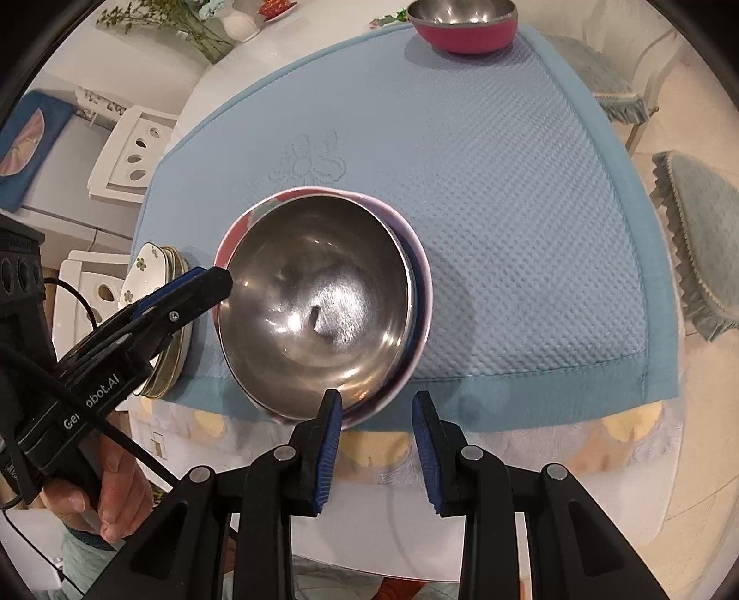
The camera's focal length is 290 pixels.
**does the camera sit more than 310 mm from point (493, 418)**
no

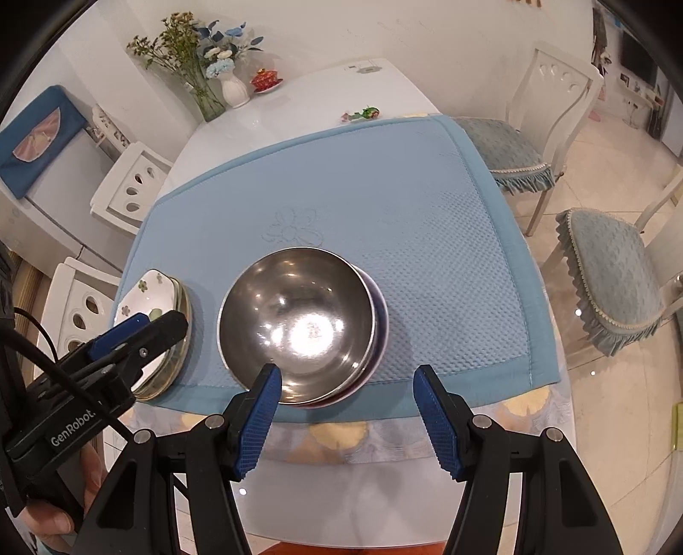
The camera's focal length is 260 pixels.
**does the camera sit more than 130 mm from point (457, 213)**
yes

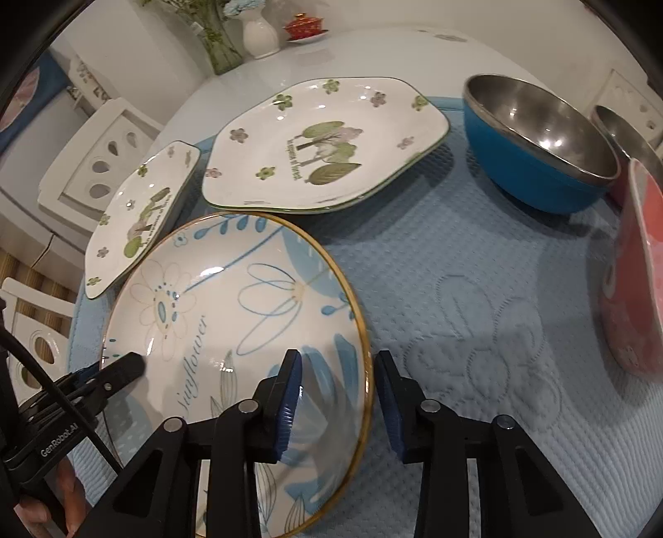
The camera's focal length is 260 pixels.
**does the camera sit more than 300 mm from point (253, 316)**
no

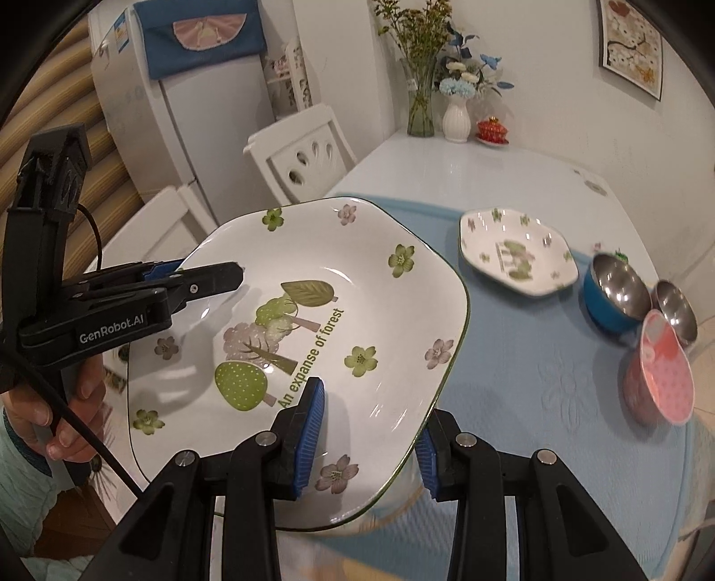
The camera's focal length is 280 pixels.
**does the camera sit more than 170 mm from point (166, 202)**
yes

